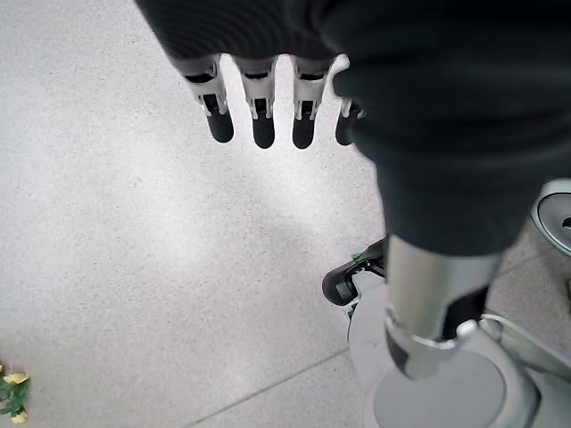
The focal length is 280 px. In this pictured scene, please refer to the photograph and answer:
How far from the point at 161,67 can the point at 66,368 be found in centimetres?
56.2

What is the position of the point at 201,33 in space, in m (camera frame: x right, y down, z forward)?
(-0.023, -0.051, 0.072)

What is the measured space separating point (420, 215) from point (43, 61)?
2.572 feet

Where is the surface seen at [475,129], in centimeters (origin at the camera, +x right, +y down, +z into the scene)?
(3.2, -1.8, 4.9)

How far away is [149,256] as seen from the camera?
48.2cm

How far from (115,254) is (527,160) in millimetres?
562

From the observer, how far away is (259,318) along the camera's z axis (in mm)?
454

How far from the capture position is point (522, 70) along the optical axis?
0.137 feet

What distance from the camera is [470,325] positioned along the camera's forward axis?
84 millimetres

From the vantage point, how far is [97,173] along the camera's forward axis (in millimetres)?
510

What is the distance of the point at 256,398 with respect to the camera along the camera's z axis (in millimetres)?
440

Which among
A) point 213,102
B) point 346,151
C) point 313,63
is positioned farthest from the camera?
point 346,151

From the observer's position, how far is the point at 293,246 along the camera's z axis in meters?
0.468

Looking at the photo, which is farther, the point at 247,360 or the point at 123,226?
the point at 123,226

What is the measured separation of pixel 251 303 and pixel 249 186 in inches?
7.90

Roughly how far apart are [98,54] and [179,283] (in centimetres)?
47.6

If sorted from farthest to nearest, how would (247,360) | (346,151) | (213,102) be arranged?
(346,151) > (247,360) > (213,102)

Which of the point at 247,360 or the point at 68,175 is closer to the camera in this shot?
the point at 247,360

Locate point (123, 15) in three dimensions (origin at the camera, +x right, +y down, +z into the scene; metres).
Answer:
(-0.334, -0.428, 0.550)

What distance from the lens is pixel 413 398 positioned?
0.150 metres

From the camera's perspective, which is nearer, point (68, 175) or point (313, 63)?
point (313, 63)

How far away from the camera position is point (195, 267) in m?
0.474

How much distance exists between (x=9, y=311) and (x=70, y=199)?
8.66 inches
